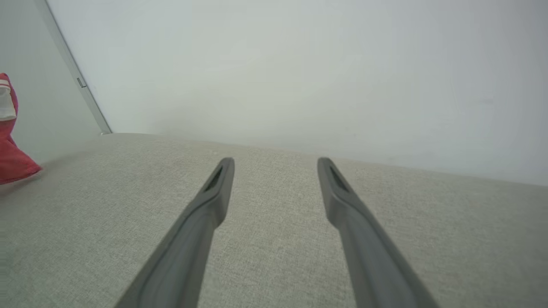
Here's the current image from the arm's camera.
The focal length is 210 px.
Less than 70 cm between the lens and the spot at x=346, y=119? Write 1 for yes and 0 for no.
1
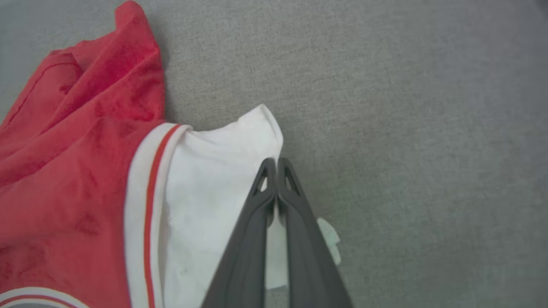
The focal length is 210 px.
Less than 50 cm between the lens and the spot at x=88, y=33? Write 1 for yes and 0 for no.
1
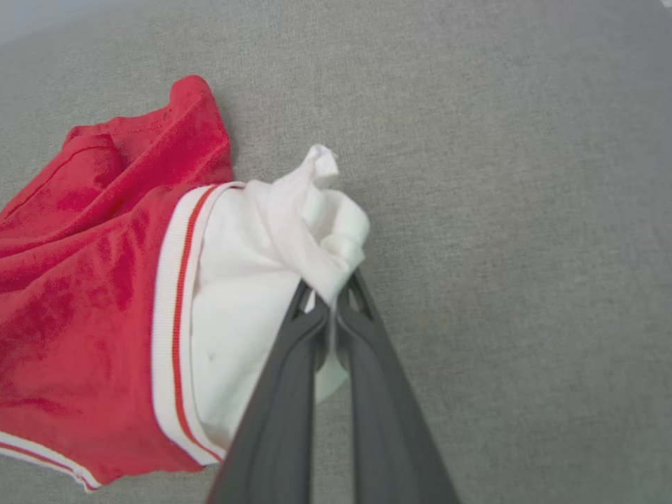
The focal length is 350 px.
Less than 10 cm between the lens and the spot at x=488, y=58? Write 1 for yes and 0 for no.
0
